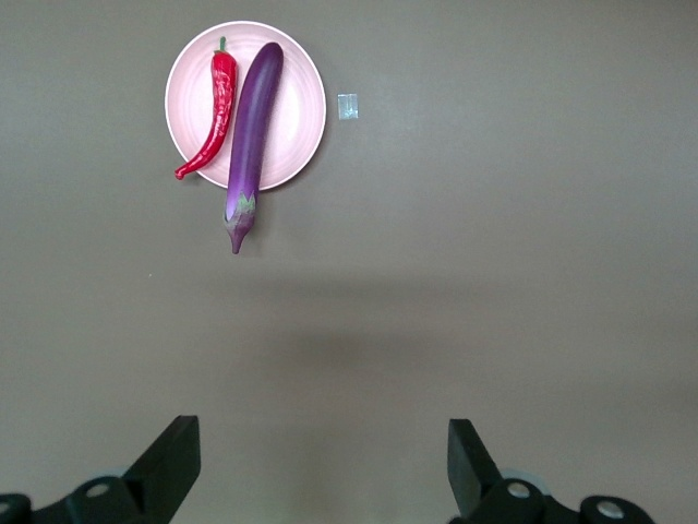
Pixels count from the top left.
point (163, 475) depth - 4.8in
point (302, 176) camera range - 21.4in
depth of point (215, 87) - 20.0in
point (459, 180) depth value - 21.2in
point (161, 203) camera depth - 21.9in
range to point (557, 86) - 20.2in
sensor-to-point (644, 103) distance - 20.1in
